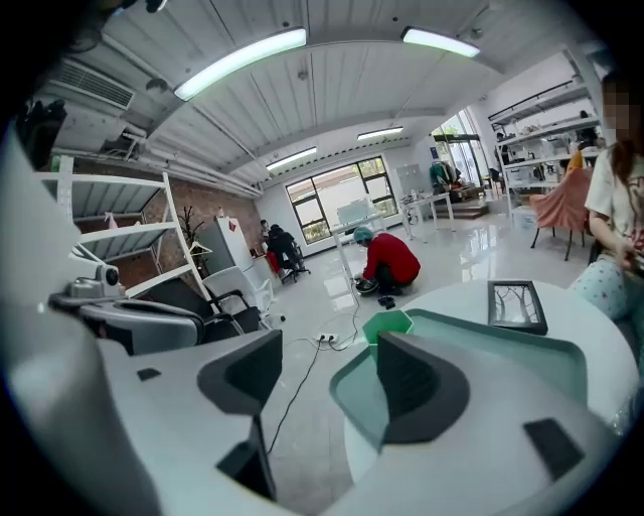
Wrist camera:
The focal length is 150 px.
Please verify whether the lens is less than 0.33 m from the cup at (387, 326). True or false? true
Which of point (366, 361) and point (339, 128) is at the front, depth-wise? point (366, 361)
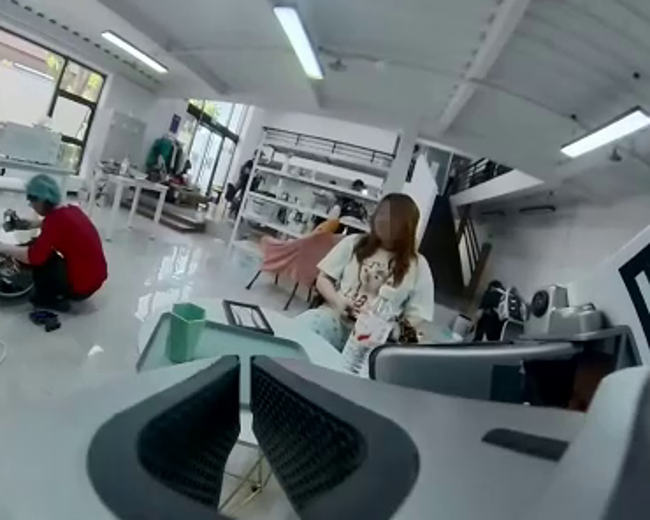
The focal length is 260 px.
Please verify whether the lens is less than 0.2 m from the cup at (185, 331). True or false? false
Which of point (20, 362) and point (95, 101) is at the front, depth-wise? point (20, 362)
